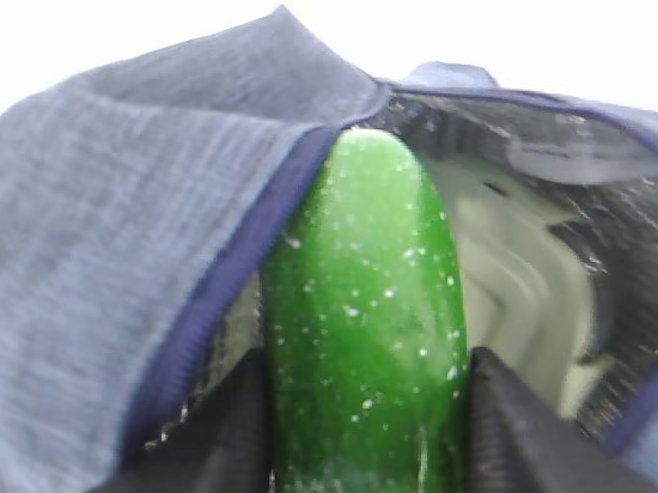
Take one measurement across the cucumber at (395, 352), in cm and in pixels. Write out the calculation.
Physical size: about 3.5 cm
Edges: (269, 358), (466, 349)
Size in the image = sqrt((466 - 269)^2 + (358 - 349)^2) = 197 px
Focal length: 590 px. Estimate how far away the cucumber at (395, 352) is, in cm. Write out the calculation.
Depth = focal length * physical size / size in the image = 590 * 3.5 / 197 = 10.5 cm
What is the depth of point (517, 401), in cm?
9.4
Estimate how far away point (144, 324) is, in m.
0.092
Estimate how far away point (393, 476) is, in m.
0.098
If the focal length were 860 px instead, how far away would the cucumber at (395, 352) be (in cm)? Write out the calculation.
Depth = focal length * physical size / size in the image = 860 * 3.5 / 197 = 15.3 cm
